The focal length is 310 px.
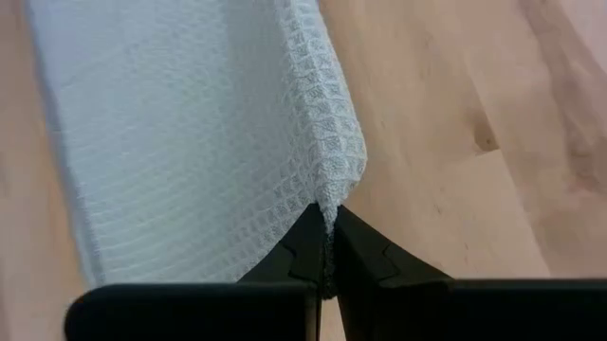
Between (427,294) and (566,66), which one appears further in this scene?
(566,66)

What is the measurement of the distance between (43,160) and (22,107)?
43mm

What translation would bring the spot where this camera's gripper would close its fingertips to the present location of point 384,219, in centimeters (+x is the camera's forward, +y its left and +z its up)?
(4.7, -3.2, -0.7)

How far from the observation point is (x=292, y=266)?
0.064m

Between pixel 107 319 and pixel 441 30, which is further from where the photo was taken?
pixel 441 30

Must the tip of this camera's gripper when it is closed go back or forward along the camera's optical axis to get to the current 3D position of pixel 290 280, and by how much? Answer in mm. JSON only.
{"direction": "back", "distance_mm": 51}

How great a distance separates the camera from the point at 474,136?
151 millimetres

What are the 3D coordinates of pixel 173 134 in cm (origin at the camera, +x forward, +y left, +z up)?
(18.2, 7.6, 2.1)

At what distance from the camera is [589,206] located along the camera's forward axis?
0.456 feet

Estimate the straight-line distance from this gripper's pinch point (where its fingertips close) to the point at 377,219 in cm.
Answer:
5.6

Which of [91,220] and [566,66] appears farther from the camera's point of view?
[91,220]

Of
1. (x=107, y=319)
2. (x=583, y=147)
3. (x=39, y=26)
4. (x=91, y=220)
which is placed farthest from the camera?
(x=39, y=26)

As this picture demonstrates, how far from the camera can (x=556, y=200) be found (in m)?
0.142

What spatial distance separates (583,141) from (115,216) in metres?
0.248

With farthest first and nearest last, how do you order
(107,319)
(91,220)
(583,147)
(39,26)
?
(39,26)
(91,220)
(583,147)
(107,319)

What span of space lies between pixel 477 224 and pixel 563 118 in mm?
64

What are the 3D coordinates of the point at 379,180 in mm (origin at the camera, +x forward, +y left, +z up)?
(159, -40, -5)

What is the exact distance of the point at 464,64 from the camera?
0.156 m

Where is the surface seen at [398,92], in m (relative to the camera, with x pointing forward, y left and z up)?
(0.161, -0.051, 0.040)

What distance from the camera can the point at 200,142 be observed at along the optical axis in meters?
0.179

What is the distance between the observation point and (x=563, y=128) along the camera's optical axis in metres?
0.144

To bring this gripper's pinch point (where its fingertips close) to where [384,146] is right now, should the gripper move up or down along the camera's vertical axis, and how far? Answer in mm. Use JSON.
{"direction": "up", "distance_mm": 31}

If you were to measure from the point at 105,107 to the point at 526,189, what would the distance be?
24.0 centimetres

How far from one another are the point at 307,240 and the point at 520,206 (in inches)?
4.81

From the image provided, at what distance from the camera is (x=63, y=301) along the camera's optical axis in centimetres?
18.9

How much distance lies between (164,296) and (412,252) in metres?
0.139

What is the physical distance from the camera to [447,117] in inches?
6.10
